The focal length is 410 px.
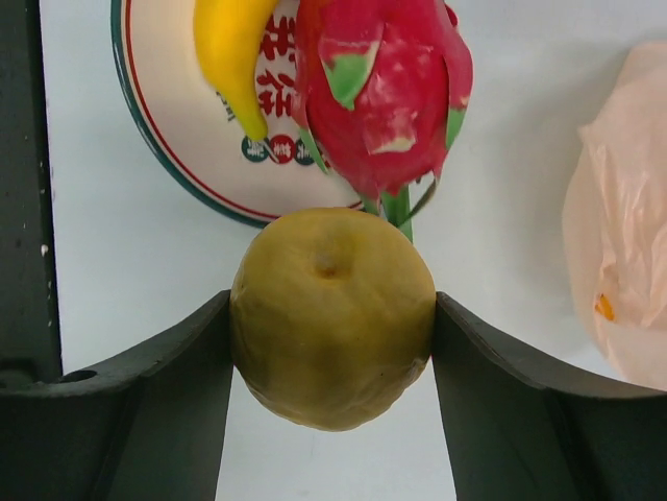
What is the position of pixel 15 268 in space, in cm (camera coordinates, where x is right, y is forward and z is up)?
(-17.3, 21.6, -0.8)

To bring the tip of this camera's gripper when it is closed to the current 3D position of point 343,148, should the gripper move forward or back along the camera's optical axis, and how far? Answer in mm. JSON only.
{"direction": "forward", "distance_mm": 52}

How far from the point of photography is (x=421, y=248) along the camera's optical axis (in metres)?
0.336

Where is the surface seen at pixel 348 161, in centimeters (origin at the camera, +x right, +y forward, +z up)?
(0.5, 20.6, 4.6)

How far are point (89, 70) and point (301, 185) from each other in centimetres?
12.8

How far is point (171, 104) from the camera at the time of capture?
214 millimetres

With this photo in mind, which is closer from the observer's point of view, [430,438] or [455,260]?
[455,260]

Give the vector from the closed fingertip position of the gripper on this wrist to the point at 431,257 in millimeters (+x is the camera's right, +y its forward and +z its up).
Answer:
(80, 194, 14)

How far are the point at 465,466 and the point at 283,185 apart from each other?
193 mm

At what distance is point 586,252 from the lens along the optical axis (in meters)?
0.272

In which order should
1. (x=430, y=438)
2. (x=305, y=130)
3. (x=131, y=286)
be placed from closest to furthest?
(x=305, y=130) → (x=131, y=286) → (x=430, y=438)

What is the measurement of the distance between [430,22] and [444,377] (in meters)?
0.153

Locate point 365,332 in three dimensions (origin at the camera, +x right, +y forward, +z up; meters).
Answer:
(0.007, 0.112, -0.022)

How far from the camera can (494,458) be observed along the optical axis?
8.3 cm

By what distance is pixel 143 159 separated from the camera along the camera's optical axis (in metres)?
0.228

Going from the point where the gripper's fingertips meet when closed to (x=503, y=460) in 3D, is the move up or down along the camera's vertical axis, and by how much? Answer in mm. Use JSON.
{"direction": "down", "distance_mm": 23}

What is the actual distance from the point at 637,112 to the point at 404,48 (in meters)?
0.162

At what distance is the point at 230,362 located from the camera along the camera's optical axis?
12.5 centimetres

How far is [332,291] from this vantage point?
0.113 metres

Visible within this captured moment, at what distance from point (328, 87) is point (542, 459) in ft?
0.547

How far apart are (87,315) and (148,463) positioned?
0.202 m

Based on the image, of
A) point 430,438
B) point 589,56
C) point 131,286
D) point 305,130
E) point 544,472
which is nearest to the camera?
point 544,472

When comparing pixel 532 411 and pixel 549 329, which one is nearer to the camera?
pixel 532 411

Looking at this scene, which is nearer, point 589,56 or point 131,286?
point 131,286

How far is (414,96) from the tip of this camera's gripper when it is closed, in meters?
0.101

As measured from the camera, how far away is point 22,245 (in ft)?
0.703

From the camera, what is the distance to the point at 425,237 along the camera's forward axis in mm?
334
